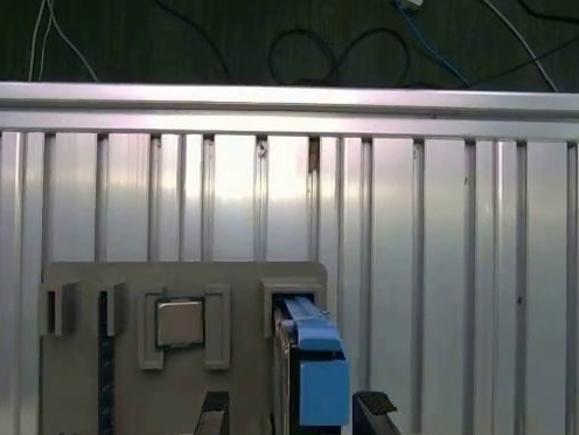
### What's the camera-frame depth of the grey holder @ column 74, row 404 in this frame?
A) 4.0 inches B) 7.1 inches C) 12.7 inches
C

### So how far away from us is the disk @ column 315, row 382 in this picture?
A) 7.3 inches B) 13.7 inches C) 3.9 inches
A

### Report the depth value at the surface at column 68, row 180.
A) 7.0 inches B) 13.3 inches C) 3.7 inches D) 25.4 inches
B

